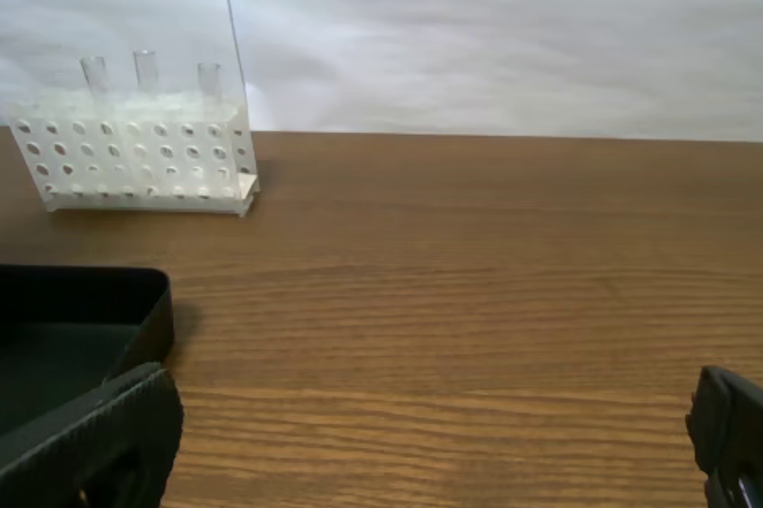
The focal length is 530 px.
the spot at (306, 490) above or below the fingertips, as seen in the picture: below
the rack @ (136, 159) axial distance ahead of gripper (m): 0.316
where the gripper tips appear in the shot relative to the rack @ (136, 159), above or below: below
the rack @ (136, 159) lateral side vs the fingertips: left
